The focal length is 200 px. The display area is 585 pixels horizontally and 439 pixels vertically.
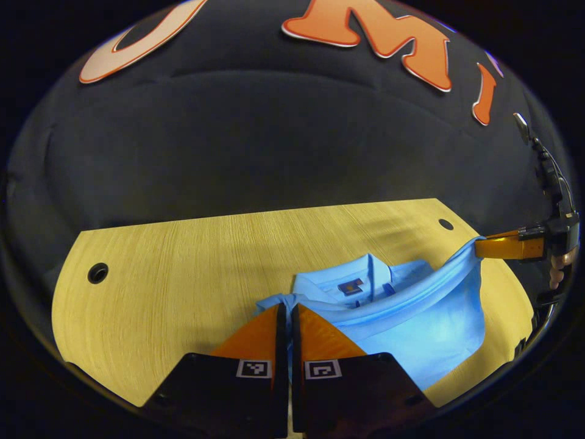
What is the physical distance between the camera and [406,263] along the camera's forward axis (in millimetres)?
320

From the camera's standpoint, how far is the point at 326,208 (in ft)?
1.508

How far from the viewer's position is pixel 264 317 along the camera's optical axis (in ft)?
0.367

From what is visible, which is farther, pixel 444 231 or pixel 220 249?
pixel 444 231

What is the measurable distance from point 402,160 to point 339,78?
27.1cm

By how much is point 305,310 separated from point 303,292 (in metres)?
0.130

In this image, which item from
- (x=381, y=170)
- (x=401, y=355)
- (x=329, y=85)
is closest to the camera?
(x=401, y=355)

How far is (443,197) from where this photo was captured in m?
0.596

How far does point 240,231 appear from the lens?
1.178 ft

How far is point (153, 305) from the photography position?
7.85 inches

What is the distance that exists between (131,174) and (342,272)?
40.5 centimetres

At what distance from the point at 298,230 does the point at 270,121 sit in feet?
0.760

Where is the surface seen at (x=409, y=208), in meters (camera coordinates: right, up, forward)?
(0.352, 0.040, 0.513)

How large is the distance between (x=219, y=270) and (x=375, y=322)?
0.233 metres

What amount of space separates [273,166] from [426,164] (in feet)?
1.364

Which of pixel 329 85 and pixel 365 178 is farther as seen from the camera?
pixel 365 178

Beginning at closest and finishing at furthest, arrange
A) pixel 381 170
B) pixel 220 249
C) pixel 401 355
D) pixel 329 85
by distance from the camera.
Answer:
pixel 401 355 < pixel 329 85 < pixel 220 249 < pixel 381 170

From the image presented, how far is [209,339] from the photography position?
0.590 feet

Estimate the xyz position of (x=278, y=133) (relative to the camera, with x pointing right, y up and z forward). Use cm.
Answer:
(-2.2, 15.5, 28.2)

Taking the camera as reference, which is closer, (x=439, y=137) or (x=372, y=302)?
(x=372, y=302)

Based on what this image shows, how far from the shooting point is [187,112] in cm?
21.0

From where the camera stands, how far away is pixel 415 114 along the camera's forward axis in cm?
29.5

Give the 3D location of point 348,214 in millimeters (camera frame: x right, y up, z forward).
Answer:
(132, 14, 449)
